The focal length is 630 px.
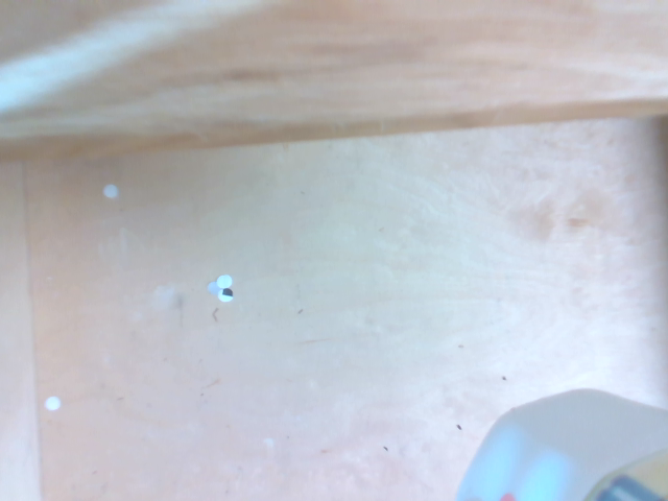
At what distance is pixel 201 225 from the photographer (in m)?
0.375

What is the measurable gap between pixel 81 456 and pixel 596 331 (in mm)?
314

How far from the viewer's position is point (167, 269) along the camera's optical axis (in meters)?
0.375

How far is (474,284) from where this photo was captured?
14.98 inches

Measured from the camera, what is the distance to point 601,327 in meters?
0.386

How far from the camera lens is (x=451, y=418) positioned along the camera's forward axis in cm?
37.9

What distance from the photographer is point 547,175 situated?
15.17 inches

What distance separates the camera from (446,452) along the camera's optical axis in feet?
1.240

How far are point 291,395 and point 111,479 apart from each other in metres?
0.115

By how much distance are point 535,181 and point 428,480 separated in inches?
7.51

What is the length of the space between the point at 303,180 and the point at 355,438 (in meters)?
0.157

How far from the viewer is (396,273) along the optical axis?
379 mm

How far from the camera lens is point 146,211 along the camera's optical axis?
0.376 meters

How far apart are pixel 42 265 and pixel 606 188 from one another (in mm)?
340

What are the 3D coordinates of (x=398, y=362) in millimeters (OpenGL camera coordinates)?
(39, -66, -378)

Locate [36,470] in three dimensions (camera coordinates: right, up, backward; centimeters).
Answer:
(-17.1, -12.6, -36.7)

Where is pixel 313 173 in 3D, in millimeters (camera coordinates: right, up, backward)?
(-12, 47, -378)

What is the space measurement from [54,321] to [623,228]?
344 millimetres
